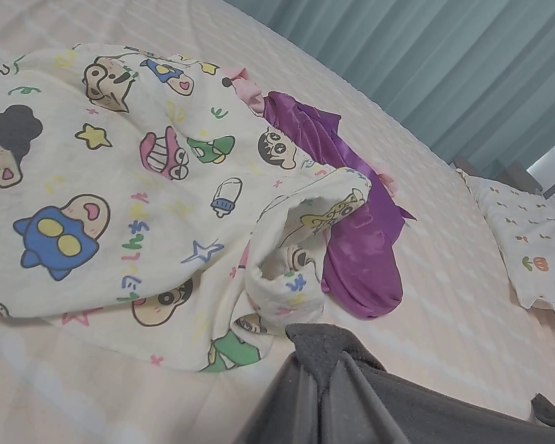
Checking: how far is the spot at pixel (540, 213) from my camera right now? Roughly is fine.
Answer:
approximately 0.66m
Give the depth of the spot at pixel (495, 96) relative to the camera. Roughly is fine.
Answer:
approximately 0.95m
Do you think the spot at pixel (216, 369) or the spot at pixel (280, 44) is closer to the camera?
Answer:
the spot at pixel (216, 369)
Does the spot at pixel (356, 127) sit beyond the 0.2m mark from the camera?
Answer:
yes
